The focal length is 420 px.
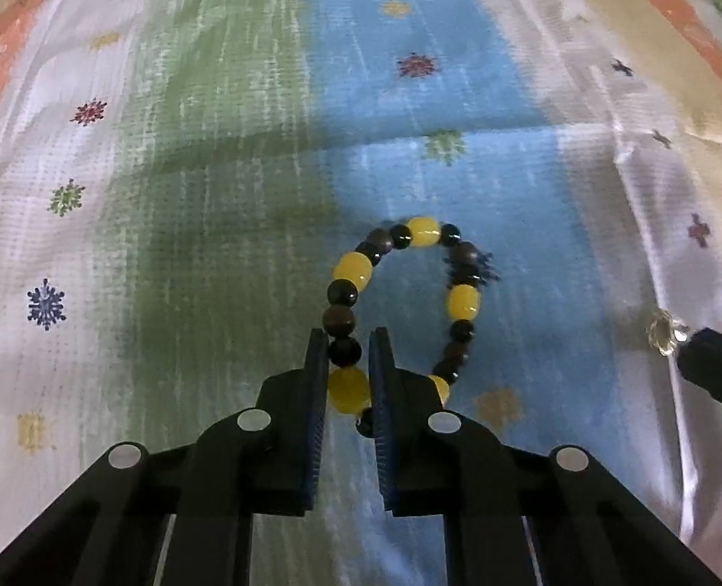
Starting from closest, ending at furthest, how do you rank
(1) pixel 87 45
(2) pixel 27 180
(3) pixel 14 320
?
(3) pixel 14 320, (2) pixel 27 180, (1) pixel 87 45

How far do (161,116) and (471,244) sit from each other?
165mm

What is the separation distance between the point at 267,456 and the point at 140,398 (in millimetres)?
103

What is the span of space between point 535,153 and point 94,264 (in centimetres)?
21.3

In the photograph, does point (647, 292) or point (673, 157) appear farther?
point (673, 157)

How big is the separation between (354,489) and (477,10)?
0.273 meters

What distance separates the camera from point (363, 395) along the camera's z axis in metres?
0.121

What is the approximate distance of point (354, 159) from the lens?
17.9 centimetres

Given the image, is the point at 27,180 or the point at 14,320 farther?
the point at 27,180

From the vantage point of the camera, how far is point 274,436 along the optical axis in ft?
0.240

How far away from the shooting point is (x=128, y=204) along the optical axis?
0.555 ft

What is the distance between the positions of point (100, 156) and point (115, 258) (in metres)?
0.061

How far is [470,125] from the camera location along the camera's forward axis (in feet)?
0.613

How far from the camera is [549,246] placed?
0.559ft

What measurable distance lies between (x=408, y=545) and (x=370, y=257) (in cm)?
11.0

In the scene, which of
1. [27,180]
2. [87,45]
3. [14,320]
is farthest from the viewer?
[87,45]

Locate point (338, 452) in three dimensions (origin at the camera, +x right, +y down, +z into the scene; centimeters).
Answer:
(-0.8, 5.9, 14.6)

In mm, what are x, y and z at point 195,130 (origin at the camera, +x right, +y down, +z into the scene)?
(-82, -79, 182)

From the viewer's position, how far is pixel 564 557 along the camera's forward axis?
49 mm

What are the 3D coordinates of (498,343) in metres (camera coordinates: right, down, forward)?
(0.055, 0.021, 0.161)

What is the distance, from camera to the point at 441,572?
0.432ft

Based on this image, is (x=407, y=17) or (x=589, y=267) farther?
(x=407, y=17)

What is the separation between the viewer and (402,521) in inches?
5.45
